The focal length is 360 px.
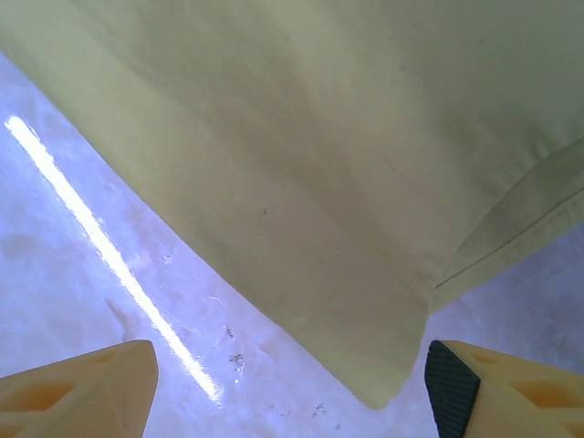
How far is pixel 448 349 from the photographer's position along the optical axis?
82 mm

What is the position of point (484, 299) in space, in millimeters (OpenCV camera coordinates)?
(108, 43, 200)

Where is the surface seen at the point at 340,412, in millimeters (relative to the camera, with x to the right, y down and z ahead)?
(27, 107, 200)

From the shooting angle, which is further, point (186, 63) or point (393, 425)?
point (393, 425)

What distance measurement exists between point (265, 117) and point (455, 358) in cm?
12.6

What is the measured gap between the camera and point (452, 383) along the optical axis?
0.080m

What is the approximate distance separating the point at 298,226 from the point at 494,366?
10.7 cm

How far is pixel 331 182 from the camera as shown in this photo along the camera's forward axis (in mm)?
172

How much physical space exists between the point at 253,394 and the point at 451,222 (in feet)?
0.455

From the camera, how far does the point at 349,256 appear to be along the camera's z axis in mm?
175

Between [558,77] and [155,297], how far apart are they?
233 mm

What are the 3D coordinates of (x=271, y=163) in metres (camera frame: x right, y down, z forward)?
(-0.010, -0.027, 0.165)

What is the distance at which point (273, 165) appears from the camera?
16.6 centimetres

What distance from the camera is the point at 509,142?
0.181 metres

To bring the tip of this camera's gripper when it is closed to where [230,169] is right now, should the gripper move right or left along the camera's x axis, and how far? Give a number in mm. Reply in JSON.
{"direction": "left", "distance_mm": 28}

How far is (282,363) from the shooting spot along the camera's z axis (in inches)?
7.56

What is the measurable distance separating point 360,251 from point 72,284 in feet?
0.467

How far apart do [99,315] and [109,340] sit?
0.56 inches

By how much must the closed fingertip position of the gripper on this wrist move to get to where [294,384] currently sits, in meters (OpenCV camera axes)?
(0.001, 0.053, 0.101)

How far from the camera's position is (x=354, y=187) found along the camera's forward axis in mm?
174

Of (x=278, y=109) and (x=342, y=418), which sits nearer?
(x=278, y=109)

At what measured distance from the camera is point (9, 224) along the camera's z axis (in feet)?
0.548

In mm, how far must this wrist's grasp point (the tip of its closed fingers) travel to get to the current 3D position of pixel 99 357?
46

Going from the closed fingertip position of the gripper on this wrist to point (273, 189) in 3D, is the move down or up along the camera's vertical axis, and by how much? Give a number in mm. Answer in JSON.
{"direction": "up", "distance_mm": 51}

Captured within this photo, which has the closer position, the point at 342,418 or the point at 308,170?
the point at 308,170
